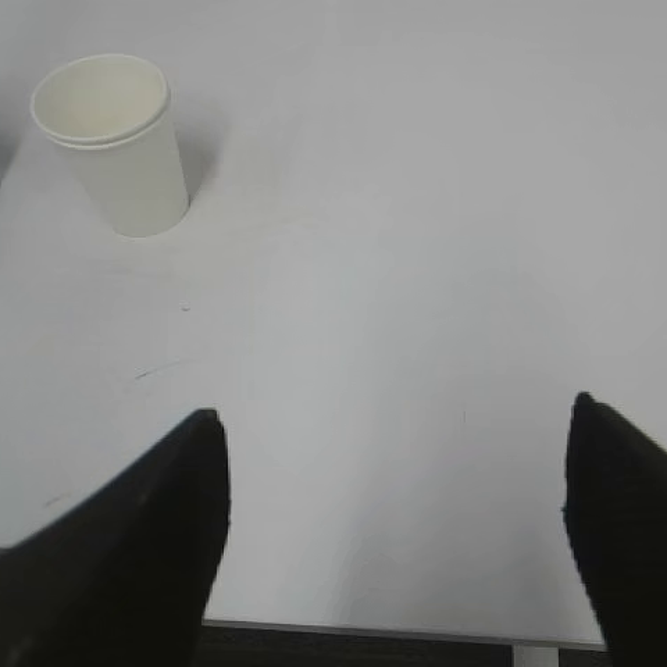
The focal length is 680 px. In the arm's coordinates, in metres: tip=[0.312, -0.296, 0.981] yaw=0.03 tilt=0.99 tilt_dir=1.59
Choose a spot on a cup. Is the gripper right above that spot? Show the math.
Cup: at (111, 141)
Where the gripper would land: (379, 625)
Gap right in the image ≈ -0.138 m
Gap up in the image ≈ 0.218 m
Image right, in the arm's axes = (cos(yaw), sin(yaw)) = (cos(0.03), sin(0.03)) = (1.000, 0.030)
Image up, in the arm's axes = (-sin(yaw), cos(yaw)) = (-0.030, 1.000)
Move = gap right · image right + gap up · image up = -0.138 · (1.000, 0.030) + 0.218 · (-0.030, 1.000) = (-0.145, 0.214) m
New position = tip + move = (0.312, -0.296) + (-0.145, 0.214) = (0.167, -0.082) m
Length of the move = √((-0.145)² + 0.214²) = 0.258 m
Lined up (within 0.02 m)? 0.258 ≥ 0.02, so no
